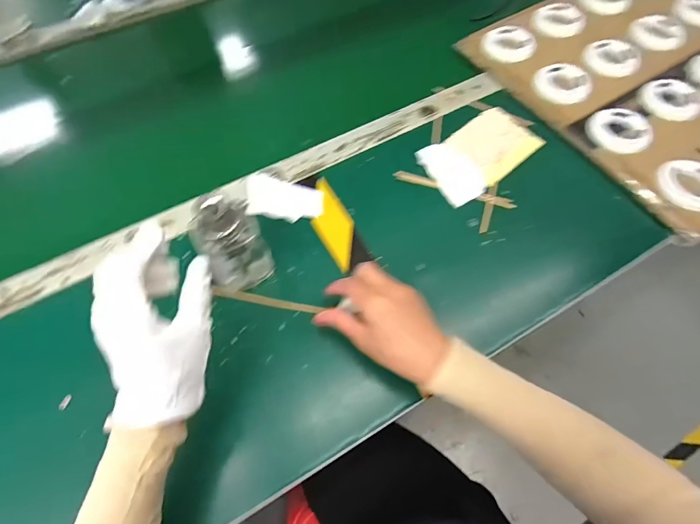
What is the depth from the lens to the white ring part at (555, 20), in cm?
62.2
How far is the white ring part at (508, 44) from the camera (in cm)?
60.3
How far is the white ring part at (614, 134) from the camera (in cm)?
51.1
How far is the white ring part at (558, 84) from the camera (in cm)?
55.4
